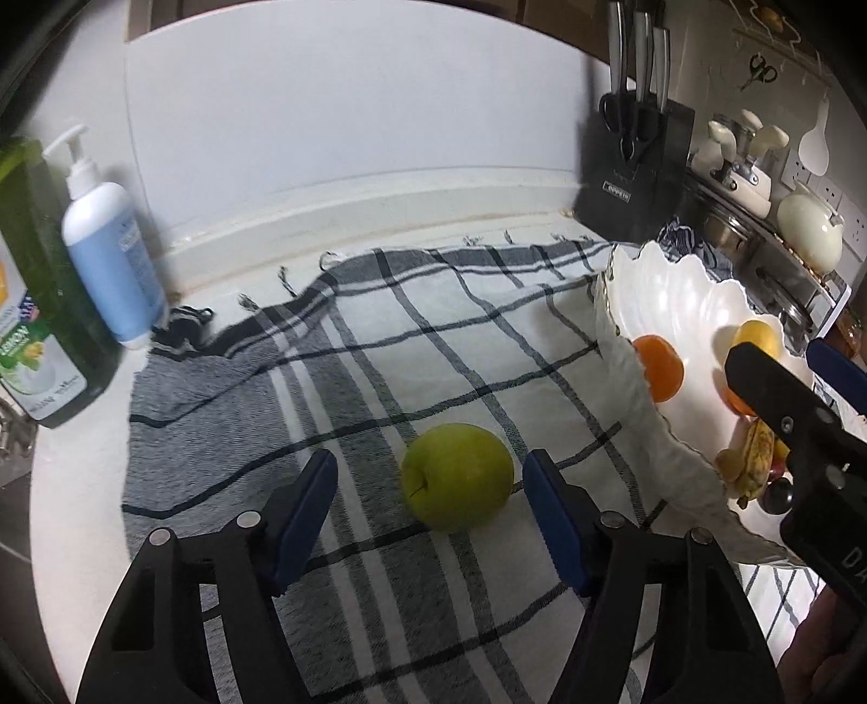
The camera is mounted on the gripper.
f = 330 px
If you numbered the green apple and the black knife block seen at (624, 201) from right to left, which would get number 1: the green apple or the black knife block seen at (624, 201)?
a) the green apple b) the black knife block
b
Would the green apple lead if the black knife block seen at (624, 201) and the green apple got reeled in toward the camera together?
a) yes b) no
a
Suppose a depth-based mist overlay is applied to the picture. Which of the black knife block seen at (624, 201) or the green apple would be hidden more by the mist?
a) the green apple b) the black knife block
b
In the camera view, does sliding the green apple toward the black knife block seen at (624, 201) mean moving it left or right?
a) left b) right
b
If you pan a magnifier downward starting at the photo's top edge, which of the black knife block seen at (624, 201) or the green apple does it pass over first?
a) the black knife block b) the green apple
a
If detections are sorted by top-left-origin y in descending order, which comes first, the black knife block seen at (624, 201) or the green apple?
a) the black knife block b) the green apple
b
